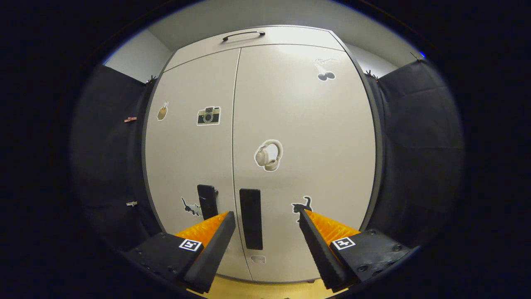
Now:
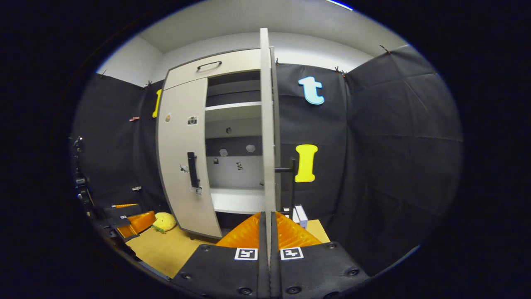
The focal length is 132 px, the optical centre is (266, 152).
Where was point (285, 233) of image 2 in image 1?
on the gripper
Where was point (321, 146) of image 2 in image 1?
hidden
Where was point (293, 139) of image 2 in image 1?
hidden
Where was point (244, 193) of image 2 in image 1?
hidden
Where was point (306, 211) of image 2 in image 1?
hidden
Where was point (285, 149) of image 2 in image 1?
hidden
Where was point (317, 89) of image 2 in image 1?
hidden
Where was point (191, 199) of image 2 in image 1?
hidden
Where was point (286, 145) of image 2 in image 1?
hidden
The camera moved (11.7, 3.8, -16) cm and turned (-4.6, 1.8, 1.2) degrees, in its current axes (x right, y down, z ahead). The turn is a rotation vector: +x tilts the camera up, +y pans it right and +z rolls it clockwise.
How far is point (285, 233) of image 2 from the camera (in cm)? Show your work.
Same point in image 1: it moves with the camera, so can't triangulate
Estimated depth ≈ 8.9 cm
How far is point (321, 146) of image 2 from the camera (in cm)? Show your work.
Same point in image 1: hidden, so can't triangulate
Estimated depth ≈ 77.1 cm
